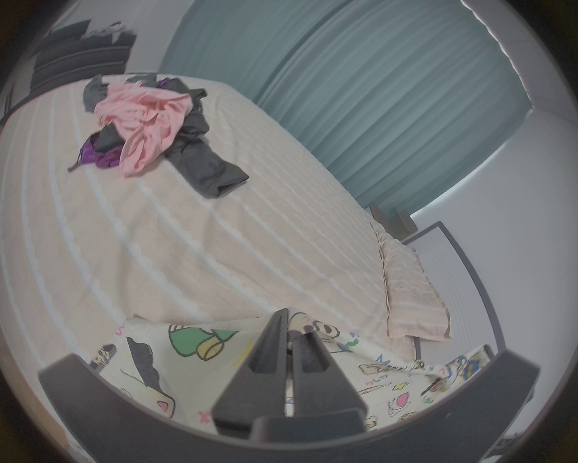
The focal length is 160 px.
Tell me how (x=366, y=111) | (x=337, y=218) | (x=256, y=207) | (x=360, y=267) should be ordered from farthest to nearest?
(x=366, y=111), (x=337, y=218), (x=360, y=267), (x=256, y=207)

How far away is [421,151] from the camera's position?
0.969 m

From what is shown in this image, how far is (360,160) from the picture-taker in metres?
1.198

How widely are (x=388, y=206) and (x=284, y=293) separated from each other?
156.7cm

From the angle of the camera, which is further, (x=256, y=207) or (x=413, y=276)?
(x=413, y=276)

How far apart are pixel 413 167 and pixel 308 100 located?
3.501ft

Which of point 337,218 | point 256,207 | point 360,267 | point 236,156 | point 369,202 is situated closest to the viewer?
point 256,207

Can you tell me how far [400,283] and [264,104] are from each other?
5.238ft

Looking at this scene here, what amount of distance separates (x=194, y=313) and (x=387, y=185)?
160.3 cm

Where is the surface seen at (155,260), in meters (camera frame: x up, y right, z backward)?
(-0.042, -0.188, -0.177)

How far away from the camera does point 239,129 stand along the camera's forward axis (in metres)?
0.552

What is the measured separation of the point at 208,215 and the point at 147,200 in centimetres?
11.6

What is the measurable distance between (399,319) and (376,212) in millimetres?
1126

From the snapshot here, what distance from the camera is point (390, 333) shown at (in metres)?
0.453

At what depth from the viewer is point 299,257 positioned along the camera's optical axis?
374 mm

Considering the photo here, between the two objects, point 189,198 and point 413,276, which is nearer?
point 189,198

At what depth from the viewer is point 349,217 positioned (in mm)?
785

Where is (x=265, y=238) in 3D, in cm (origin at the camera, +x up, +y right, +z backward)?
(-1.5, -4.9, -33.9)

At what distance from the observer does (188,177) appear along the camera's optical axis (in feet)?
0.907

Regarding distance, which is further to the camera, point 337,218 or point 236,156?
point 337,218

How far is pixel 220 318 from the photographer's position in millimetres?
189

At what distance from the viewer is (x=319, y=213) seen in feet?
1.868

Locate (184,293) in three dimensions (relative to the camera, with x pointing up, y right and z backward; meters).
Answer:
(-0.084, -0.141, -0.179)
